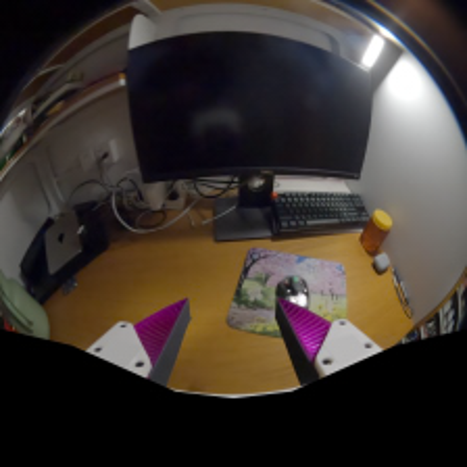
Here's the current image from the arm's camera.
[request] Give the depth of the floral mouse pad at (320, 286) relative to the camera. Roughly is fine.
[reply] About 15 inches
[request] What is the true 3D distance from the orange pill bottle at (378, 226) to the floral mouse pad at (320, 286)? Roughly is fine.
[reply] About 10 inches
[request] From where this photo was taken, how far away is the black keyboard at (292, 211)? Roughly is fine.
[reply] About 19 inches
